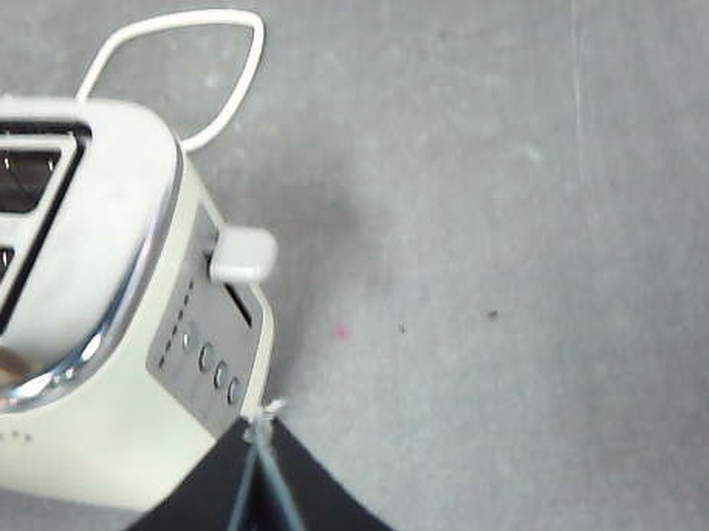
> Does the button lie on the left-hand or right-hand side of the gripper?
Left.
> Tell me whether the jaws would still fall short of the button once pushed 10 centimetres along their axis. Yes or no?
Yes.
